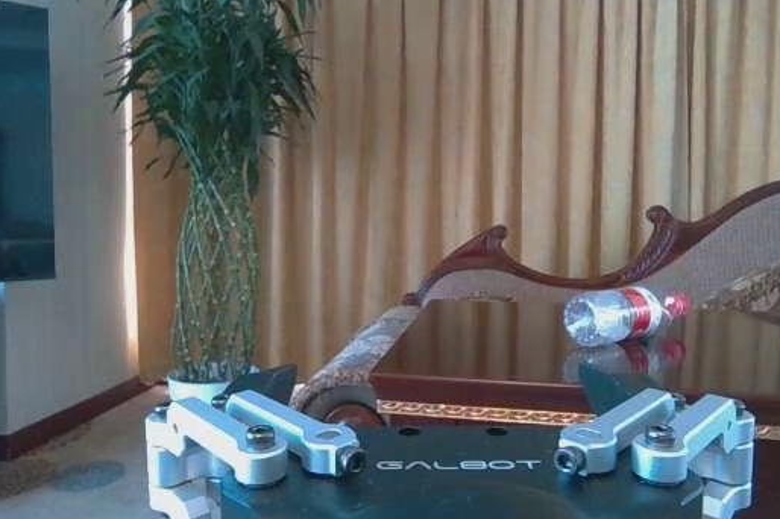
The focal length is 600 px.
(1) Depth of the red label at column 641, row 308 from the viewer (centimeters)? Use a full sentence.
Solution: From where the picture was taken, the red label at column 641, row 308 is about 72.5 centimeters away.
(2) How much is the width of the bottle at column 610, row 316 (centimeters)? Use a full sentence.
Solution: The bottle at column 610, row 316 is approximately 6.2 centimeters in width.
